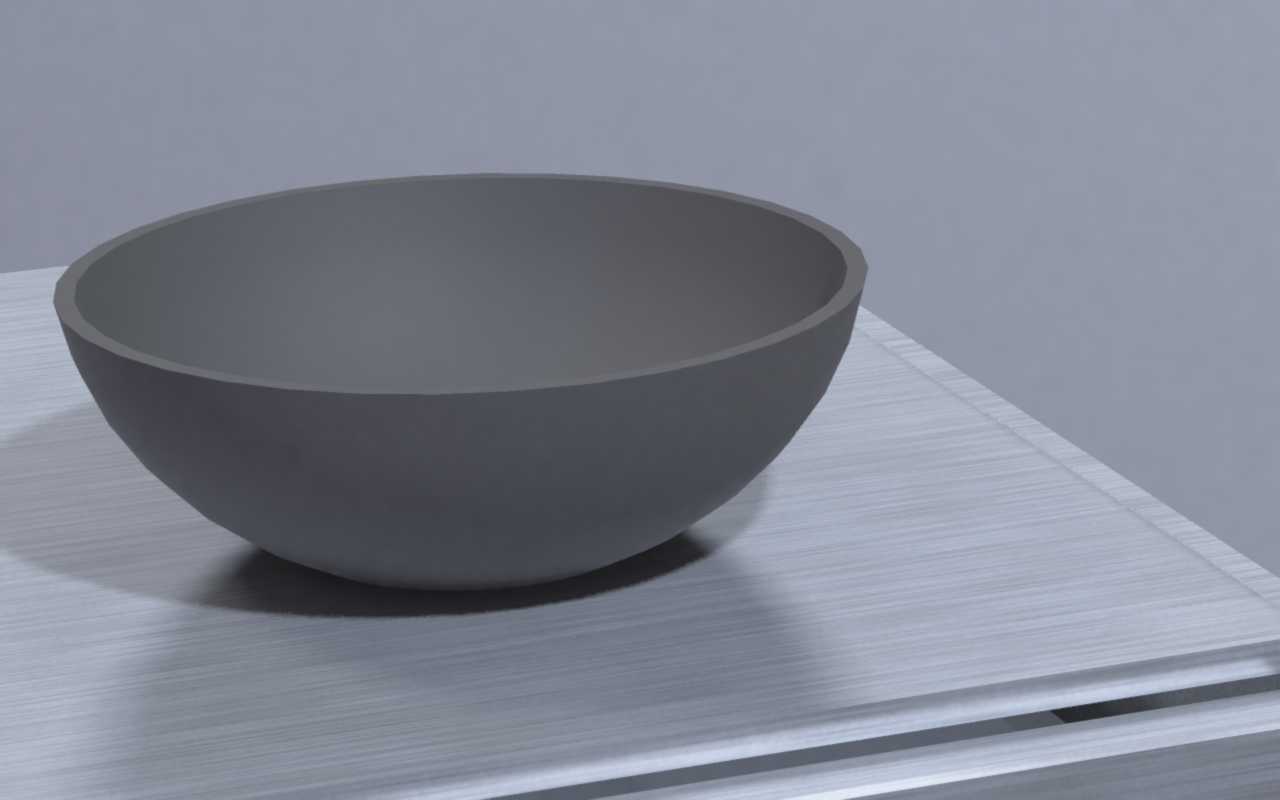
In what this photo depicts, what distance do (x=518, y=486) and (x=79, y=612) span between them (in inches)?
2.82

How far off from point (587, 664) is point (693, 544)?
52 mm

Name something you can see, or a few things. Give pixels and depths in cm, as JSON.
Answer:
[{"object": "bowl", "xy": [463, 322], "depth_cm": 77.7}]

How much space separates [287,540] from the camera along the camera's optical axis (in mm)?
699

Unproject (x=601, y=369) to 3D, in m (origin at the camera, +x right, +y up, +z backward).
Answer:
(-0.006, 0.005, -0.769)

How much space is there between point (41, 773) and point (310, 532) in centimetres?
6.3

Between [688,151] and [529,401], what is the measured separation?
2.669 m

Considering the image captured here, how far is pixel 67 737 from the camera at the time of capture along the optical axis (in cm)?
66.0

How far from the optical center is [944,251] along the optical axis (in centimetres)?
327.3

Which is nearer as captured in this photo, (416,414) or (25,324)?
(416,414)

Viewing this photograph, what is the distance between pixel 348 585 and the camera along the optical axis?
0.716 meters

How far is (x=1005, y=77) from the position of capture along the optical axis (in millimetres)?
3220

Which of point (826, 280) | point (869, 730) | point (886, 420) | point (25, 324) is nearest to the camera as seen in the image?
point (869, 730)

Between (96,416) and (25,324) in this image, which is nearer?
(96,416)

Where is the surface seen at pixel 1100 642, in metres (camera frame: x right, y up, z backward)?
(0.063, -0.033, -0.685)

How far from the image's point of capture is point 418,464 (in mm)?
676

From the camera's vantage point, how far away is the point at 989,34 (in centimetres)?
321.6

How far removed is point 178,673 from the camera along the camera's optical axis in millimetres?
683
